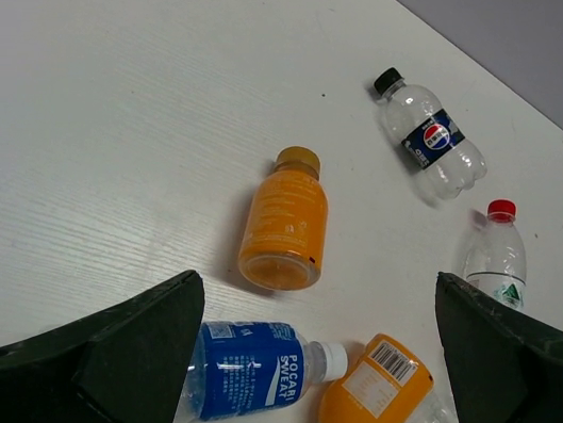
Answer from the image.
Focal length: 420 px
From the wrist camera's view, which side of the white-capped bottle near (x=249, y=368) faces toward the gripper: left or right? right
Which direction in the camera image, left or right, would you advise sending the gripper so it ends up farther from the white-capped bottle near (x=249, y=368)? right
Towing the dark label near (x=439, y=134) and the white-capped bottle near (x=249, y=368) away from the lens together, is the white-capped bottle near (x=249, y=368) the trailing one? yes
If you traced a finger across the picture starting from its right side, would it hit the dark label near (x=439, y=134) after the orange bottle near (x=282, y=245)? no
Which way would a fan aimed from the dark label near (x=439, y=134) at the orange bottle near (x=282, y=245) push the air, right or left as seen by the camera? left
